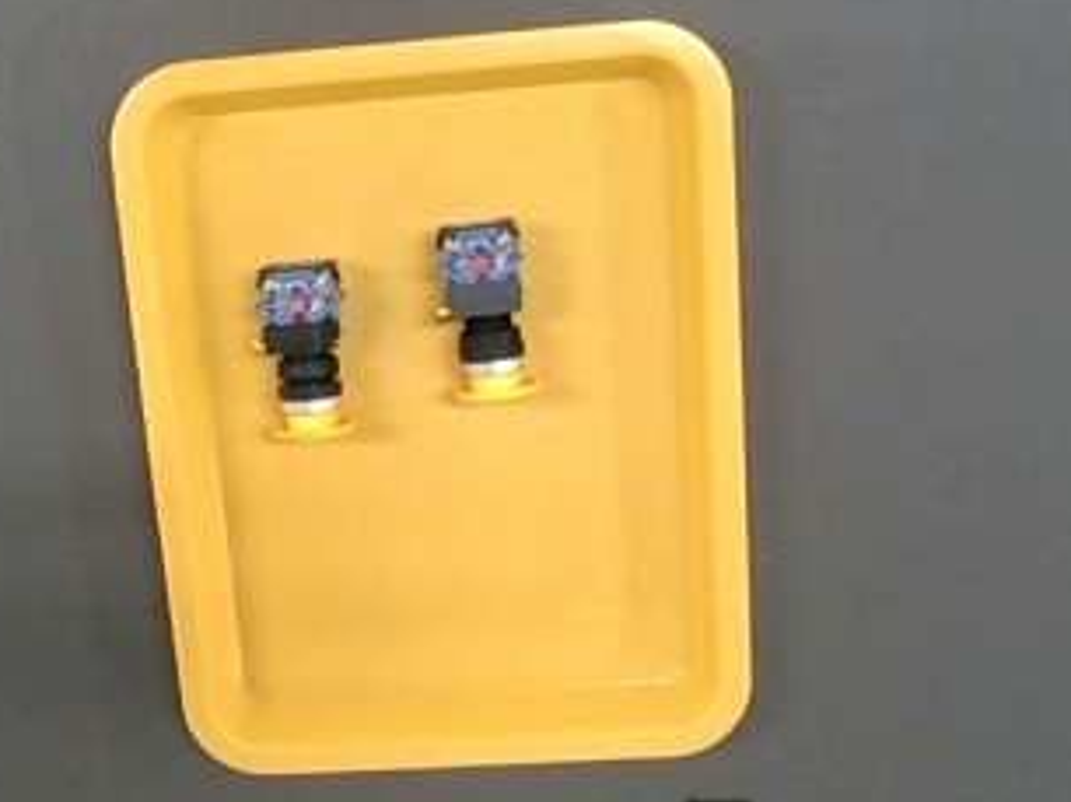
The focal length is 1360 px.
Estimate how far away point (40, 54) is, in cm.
61.1
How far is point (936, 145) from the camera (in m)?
0.586
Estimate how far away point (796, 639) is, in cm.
63.9
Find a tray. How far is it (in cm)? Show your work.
Pixel: (505, 579)
Edge pixels: (416, 42), (459, 766)
Span in the image = √((459 - 416)² + (766 - 42)²) = 725 px
Actual span ≈ 33.5 cm
Distance = focal length · actual span / span in the image = 1360 · 33.5 / 725 = 62.8 cm
